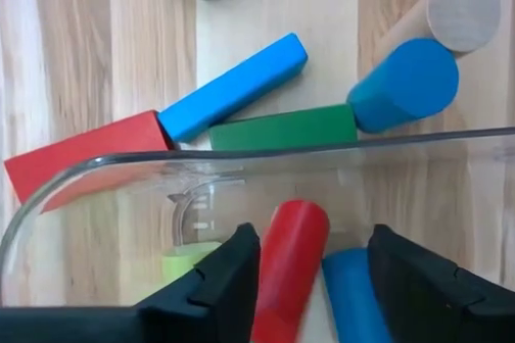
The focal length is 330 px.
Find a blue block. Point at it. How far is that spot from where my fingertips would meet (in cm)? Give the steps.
Where the fingertips would meet: at (312, 242), depth ~ 11.0 cm
Blue block: at (275, 64), depth ~ 15.5 cm
Ahead = object depth - fingertip depth = 15.5 - 11.0 = 4.5 cm
Right of the fingertips ~ -1.3 cm
Down from the fingertips ~ -7.6 cm
Total distance = sqrt(ahead**2 + right**2 + down**2) = sqrt(4.5**2 + (-1.3)**2 + (-7.6)**2) = 8.9 cm
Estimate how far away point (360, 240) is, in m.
0.189
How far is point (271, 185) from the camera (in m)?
0.182
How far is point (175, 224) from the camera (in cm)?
17.9
